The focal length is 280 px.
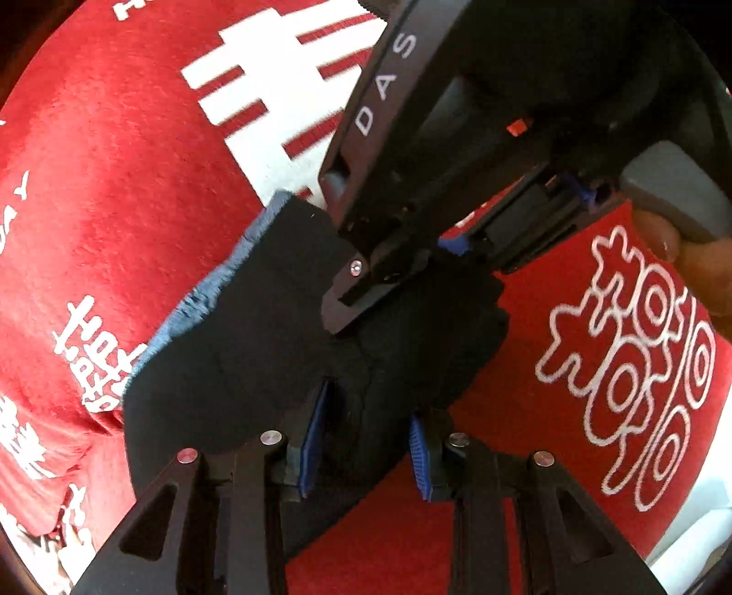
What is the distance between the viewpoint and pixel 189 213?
0.243 meters

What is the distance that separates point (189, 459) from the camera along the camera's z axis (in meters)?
0.061

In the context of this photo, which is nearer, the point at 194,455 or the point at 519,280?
the point at 194,455

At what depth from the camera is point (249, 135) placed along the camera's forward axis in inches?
9.05

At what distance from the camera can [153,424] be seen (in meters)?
0.150

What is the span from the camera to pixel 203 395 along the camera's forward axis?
6.18 inches

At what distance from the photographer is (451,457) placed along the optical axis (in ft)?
0.232

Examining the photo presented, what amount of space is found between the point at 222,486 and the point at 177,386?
13.8cm

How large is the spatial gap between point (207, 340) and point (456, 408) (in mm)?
179

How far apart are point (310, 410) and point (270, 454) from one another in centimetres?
2.5

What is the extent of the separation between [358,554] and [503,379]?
168 mm

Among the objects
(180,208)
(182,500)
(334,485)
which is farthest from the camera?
(180,208)

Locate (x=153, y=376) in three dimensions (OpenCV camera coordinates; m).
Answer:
(-0.166, 0.050, 0.169)

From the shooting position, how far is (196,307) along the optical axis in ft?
0.619

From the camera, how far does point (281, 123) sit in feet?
0.775

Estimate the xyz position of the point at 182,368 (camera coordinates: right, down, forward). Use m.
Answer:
(-0.131, 0.040, 0.168)

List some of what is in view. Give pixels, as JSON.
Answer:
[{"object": "folded black pants", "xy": [256, 330]}, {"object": "red printed cloth", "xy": [115, 183]}]

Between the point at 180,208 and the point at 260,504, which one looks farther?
the point at 180,208
